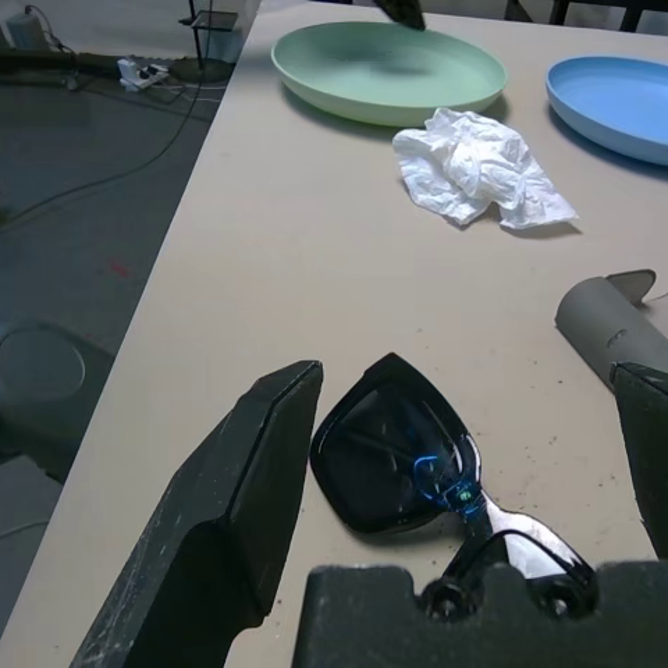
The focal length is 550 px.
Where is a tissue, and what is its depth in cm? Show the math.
Position in the image: (465, 163)
Opposite edges: (435, 212), (527, 146)
Apparent size = √((527 − 435)² + (212 − 146)²) = 113 px
Physical size ≈ 7.0 cm
Depth = focal length × physical size ÷ apparent size = 550 × 7.0 ÷ 113 = 34.1 cm
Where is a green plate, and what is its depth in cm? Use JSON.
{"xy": [373, 73], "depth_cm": 46.8}
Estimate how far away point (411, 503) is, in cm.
17.5
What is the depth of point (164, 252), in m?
0.264
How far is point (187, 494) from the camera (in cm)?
8.0
